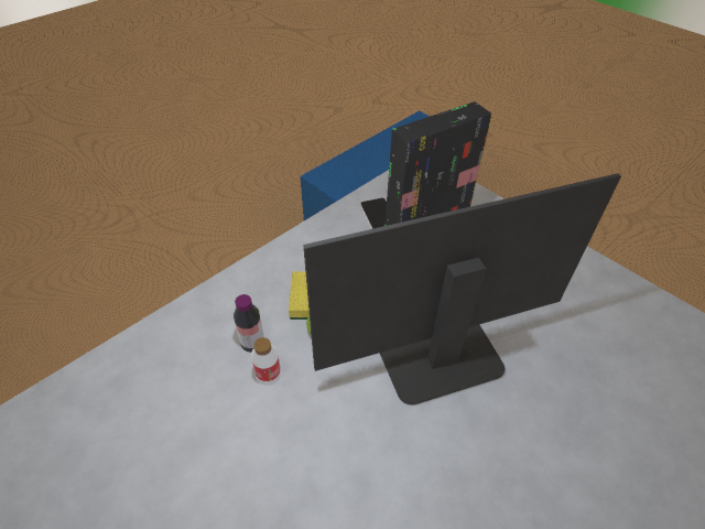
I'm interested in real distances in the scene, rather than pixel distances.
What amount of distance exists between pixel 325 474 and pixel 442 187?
2.018 ft

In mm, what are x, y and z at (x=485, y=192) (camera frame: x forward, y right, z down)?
(1365, 352, -191)

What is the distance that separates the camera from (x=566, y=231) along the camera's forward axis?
850 millimetres

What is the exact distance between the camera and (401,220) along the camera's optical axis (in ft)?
3.61

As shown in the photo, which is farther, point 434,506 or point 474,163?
point 474,163

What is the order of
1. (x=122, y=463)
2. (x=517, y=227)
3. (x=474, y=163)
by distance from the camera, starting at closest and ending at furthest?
(x=517, y=227) → (x=122, y=463) → (x=474, y=163)

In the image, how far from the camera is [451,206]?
45.80 inches

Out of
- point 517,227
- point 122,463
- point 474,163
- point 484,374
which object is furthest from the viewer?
point 474,163

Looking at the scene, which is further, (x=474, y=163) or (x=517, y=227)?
(x=474, y=163)

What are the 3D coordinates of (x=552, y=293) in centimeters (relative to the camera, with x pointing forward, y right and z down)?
(98.5, 38.3, 5.6)

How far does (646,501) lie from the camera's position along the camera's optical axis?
837 millimetres

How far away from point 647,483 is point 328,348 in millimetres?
576

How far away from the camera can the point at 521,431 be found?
0.92 m

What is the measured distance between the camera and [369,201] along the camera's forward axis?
1324 mm

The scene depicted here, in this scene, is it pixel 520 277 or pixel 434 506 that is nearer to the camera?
pixel 434 506

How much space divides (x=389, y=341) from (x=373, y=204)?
494 mm

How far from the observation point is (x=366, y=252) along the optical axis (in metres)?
0.72

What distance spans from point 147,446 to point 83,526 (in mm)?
143

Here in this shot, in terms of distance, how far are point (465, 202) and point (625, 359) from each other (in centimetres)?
46.4

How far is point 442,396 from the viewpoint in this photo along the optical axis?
0.96m

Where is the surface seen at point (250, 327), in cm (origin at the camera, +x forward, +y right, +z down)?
(96.4, -19.1, 11.9)

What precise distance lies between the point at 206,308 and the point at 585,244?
755 mm

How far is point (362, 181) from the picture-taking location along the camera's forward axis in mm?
2358
